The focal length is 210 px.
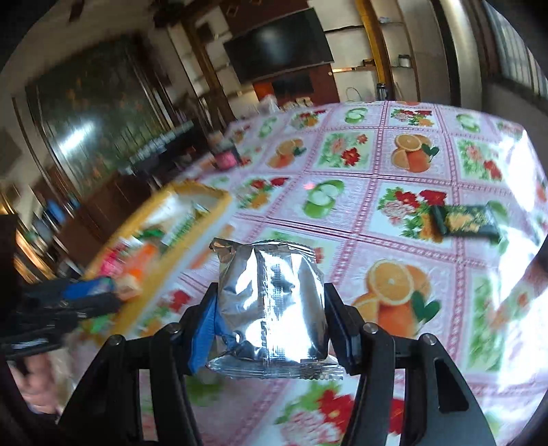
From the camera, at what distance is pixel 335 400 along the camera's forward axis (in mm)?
112

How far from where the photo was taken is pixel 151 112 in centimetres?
254.9

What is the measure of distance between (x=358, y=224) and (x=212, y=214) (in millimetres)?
188

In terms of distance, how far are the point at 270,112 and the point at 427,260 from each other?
7.756 ft

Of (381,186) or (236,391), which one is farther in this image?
(381,186)

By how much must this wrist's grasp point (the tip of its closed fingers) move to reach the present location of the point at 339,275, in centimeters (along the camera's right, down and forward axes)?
(6.3, 0.4, 6.0)

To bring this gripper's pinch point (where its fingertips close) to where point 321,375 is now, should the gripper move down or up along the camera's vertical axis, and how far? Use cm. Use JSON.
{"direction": "down", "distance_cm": 3.7}

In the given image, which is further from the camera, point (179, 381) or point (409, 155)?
point (409, 155)

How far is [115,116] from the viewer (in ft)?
6.827

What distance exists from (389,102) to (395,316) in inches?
18.55

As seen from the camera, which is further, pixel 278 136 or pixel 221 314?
pixel 278 136

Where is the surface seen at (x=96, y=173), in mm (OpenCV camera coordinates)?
(-2416, -812, 2068)

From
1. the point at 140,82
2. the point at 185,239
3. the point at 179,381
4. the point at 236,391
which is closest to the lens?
the point at 179,381

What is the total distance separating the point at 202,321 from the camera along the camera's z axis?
0.083 m

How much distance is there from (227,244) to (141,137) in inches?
134.69

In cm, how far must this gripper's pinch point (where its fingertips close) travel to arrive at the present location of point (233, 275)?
3.4

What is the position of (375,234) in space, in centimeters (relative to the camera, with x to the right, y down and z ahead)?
(11.1, 0.2, 20.7)

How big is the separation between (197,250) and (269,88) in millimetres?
2653

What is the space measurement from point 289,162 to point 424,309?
0.332m

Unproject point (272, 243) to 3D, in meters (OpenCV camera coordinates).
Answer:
(0.000, 0.006, 0.117)

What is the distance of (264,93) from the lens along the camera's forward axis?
228.2cm

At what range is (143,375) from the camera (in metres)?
0.160

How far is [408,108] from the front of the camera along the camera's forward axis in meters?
0.325

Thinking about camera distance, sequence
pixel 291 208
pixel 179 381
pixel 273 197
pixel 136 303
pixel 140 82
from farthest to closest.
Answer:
pixel 140 82
pixel 273 197
pixel 291 208
pixel 136 303
pixel 179 381

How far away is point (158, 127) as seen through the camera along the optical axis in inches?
107.00

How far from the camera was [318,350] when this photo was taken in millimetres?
87

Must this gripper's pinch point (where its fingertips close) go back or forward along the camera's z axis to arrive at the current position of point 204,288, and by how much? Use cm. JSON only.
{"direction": "forward", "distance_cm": 10.3}
